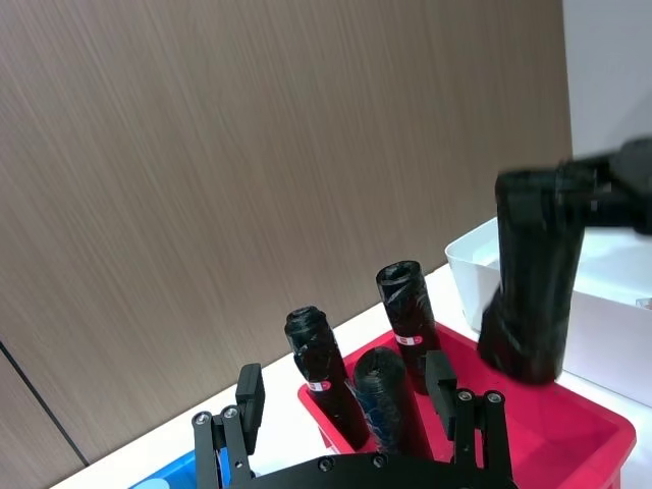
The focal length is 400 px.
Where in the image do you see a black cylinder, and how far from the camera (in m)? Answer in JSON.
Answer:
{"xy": [387, 401], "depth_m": 0.262}

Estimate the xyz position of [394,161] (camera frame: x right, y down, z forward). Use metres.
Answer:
(0.106, -0.124, 0.640)

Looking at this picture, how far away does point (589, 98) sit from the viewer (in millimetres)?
756

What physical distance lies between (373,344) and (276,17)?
427mm

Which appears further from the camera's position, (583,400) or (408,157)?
(408,157)

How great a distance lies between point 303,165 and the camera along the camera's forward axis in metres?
0.57

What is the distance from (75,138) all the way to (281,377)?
39.5cm

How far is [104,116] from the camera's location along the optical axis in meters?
0.45

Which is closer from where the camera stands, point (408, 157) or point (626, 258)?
point (626, 258)

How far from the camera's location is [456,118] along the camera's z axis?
0.68 metres

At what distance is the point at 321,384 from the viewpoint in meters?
0.38

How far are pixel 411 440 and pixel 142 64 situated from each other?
0.47 metres

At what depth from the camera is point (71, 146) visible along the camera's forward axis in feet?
1.45

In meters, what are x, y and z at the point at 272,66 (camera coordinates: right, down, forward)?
(-0.073, -0.227, 0.525)

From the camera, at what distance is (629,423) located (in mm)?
274

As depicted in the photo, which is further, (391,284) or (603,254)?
(603,254)

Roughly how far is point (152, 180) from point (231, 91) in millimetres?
150

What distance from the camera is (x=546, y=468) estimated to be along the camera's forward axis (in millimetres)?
333
